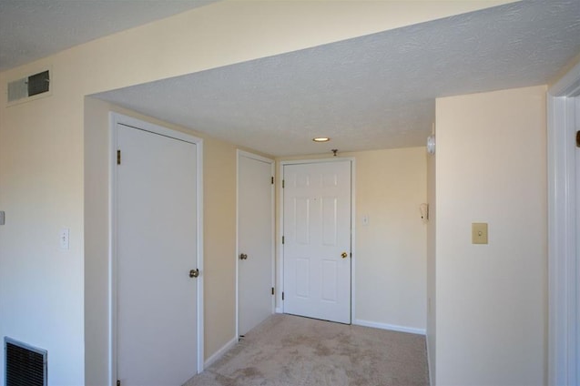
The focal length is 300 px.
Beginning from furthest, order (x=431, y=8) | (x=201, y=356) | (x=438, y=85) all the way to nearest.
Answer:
(x=201, y=356) → (x=438, y=85) → (x=431, y=8)

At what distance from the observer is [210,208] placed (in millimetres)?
2694

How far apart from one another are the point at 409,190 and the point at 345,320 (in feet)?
5.61

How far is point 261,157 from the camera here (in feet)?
11.7

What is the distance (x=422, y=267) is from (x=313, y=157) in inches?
69.8

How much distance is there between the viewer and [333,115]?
2012 millimetres

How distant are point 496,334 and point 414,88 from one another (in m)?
1.35

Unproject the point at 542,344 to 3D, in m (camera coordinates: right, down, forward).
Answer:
(1.26, 0.76, 1.48)

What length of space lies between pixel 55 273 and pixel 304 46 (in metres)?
1.87

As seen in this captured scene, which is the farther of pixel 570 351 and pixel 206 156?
pixel 206 156

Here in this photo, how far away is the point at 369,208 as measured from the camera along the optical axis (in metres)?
3.47

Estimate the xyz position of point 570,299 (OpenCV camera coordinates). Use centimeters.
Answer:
(125, 47, 132)

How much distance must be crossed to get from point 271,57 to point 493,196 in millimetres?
1321

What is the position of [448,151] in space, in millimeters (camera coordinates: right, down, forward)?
(866, -227, 1614)

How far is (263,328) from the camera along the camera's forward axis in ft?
11.2

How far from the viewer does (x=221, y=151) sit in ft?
9.42

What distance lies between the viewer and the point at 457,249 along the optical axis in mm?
1598

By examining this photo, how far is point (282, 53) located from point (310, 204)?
2.69 meters

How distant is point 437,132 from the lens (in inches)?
64.5

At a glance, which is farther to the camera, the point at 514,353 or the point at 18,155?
the point at 18,155

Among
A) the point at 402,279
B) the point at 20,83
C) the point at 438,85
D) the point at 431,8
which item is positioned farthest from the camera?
the point at 402,279

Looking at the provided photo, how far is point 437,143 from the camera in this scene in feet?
5.37

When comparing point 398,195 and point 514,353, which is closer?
point 514,353
